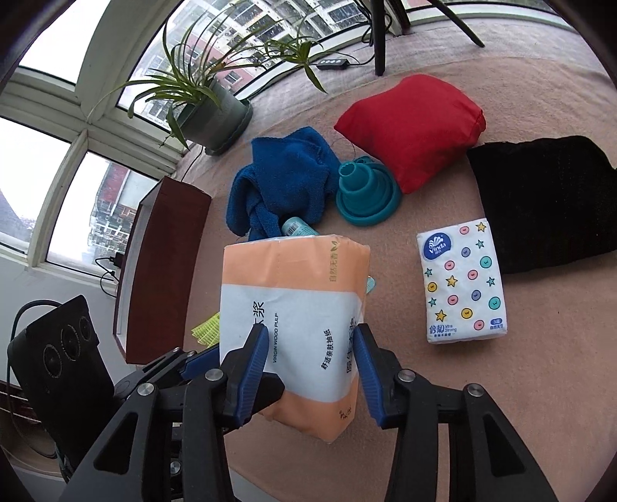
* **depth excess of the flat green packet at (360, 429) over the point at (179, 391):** can't see any flat green packet
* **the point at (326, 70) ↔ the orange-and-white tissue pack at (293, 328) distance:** 434 mm
